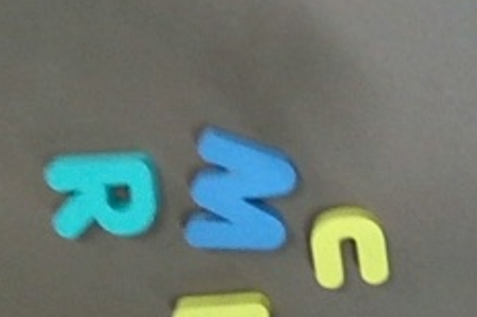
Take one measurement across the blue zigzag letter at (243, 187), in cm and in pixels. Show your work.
Actual size ≈ 3.6 cm
Opposite edges: (235, 247), (250, 141)
Size in pixels = √((250 − 235)² + (247 − 141)²) = 107 px
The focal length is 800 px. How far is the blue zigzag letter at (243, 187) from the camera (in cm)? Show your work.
Depth = focal length × actual size / size in pixels = 800 × 3.6 / 107 = 26.9 cm
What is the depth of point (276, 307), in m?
0.268
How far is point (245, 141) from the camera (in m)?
0.251
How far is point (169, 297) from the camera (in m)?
0.269
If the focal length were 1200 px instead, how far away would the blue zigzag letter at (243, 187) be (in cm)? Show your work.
Depth = focal length × actual size / size in pixels = 1200 × 3.6 / 107 = 40.4 cm
